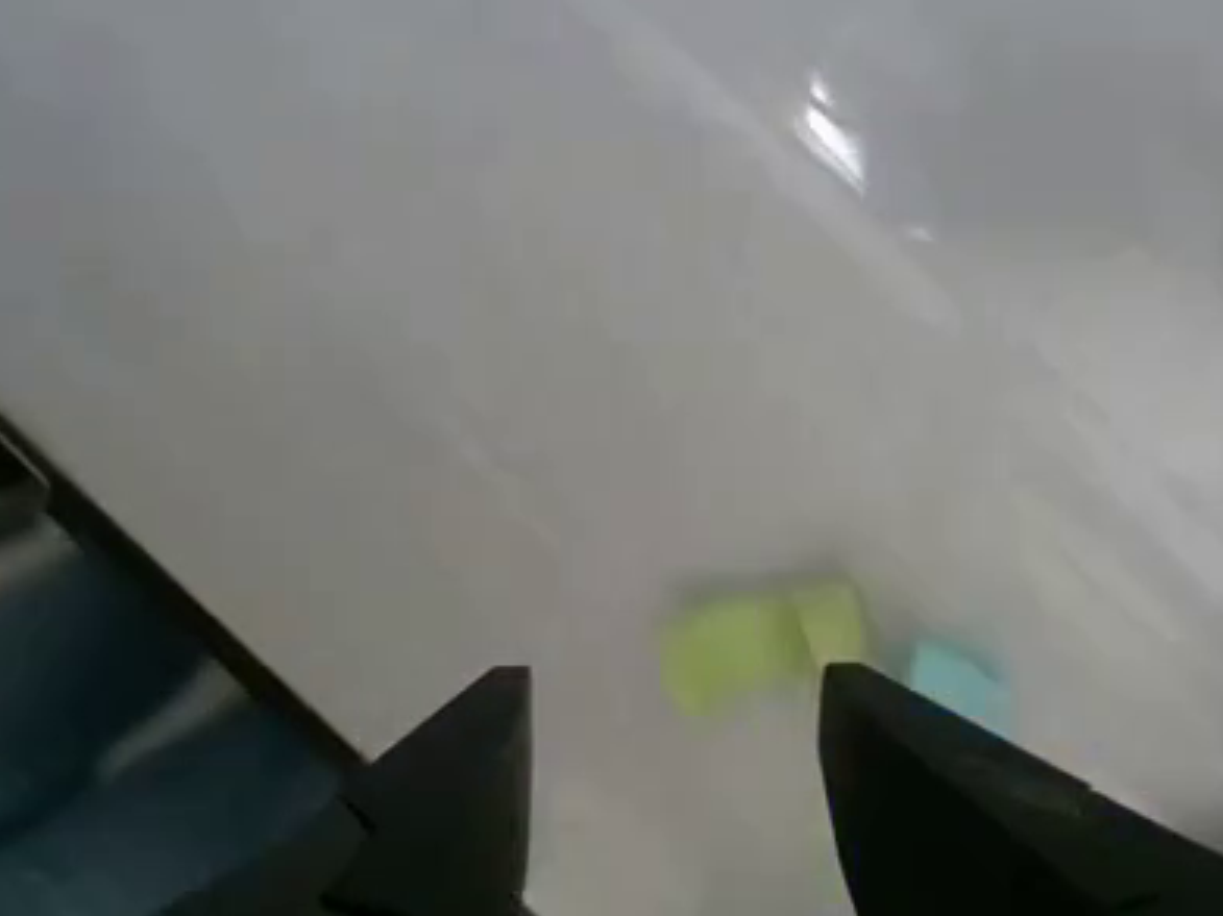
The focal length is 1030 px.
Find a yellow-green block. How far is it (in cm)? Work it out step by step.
Pixel: (730, 648)
Endpoints: (664, 674), (796, 624)
Apparent span = √((796 - 664)² + (674 - 624)²) = 141 px
Real span ≈ 4.7 cm
Depth = focal length × real span / apparent span = 1030 × 4.7 / 141 = 34.3 cm
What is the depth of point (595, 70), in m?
0.289
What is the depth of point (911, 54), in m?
0.258
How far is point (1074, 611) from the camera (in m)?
0.300
